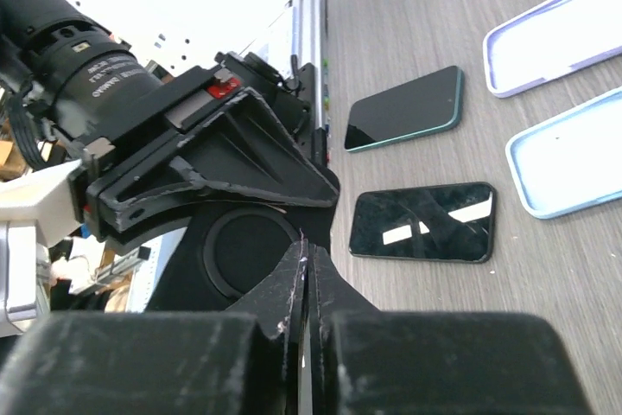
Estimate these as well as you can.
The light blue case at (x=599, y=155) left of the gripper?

No

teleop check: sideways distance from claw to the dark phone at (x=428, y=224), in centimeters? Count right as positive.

10.7

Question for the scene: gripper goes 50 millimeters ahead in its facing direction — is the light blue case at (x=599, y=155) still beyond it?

Yes

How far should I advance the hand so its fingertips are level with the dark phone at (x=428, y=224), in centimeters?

12.5

